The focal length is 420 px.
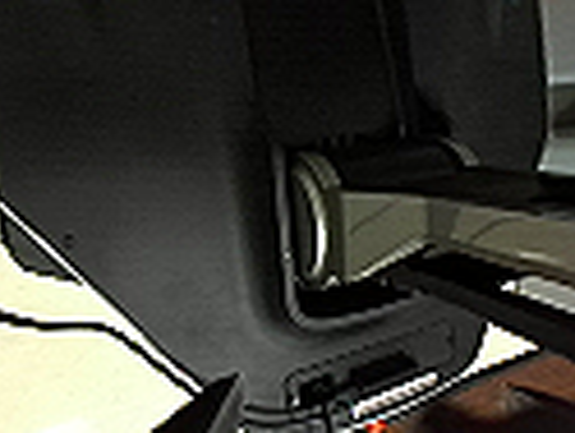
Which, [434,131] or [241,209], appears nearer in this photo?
[241,209]

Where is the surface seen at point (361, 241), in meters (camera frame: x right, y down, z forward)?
(0.055, 0.019, 0.310)

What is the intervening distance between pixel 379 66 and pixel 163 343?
37.6 cm

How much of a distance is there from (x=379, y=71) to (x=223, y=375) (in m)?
0.370

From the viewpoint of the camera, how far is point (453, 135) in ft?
1.615

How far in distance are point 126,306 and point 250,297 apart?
0.108 metres

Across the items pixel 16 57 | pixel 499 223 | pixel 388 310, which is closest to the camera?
pixel 499 223

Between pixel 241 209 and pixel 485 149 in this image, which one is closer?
pixel 241 209

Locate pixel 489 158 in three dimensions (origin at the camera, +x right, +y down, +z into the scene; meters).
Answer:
(0.255, -0.073, 0.517)

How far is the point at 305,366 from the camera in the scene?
419mm

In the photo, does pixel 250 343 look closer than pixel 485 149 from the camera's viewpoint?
Yes

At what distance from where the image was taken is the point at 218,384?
0.373ft

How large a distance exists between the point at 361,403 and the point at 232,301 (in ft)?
0.574

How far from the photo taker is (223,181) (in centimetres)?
38.3

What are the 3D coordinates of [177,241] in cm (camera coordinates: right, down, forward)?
(-9.8, 2.3, 37.6)

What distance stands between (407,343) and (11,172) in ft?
1.372

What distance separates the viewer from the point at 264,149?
0.383m

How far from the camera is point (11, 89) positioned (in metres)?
0.337

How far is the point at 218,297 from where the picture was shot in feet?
1.268

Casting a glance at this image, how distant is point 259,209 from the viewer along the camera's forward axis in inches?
15.13

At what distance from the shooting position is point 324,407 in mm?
424

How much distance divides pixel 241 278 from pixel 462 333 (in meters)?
0.292

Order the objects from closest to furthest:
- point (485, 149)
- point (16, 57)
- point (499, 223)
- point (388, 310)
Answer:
point (499, 223), point (16, 57), point (388, 310), point (485, 149)
